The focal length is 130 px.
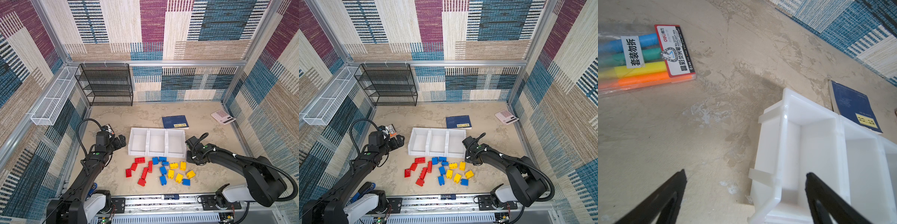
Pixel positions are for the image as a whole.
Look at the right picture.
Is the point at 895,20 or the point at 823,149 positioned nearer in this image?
the point at 823,149

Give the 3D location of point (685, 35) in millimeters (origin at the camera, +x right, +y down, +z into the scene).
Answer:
(-119, -139, 238)

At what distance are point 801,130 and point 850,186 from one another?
0.489ft

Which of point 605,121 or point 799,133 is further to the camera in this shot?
point 799,133

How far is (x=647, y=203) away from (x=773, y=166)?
136 mm

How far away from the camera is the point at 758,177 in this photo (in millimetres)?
181

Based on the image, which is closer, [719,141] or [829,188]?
[829,188]

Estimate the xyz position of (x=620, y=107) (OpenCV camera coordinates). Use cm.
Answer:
(-17.4, -0.5, 17.0)

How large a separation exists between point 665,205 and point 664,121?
14.1 centimetres

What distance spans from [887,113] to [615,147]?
0.80 m

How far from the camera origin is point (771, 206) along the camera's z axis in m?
0.15

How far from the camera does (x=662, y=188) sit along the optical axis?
0.248ft

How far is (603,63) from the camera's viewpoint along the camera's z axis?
16.2cm

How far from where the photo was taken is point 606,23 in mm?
185

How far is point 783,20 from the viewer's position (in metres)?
0.38

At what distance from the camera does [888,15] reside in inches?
15.31

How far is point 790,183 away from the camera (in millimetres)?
242
